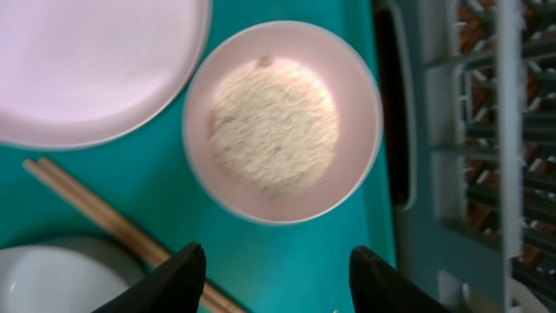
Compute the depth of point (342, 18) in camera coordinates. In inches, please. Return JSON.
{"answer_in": 8.3}
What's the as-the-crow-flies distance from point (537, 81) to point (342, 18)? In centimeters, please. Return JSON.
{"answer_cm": 17.7}
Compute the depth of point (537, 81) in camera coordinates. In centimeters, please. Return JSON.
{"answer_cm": 23.7}
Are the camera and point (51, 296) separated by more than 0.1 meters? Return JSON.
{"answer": true}
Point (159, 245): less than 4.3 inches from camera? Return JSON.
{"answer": false}
